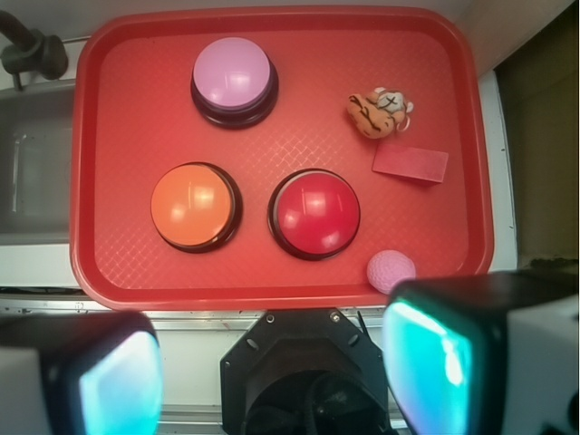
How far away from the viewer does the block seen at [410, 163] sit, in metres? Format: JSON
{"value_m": 0.302}

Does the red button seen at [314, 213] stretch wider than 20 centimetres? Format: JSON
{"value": false}

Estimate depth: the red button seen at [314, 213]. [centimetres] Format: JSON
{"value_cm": 27.0}

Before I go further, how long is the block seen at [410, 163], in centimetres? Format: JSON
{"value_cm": 7.3}

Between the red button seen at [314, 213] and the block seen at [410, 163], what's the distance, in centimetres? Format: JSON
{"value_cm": 11.9}

